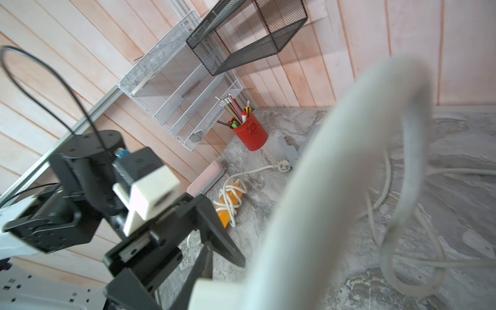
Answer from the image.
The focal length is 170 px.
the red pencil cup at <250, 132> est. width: 0.084 m
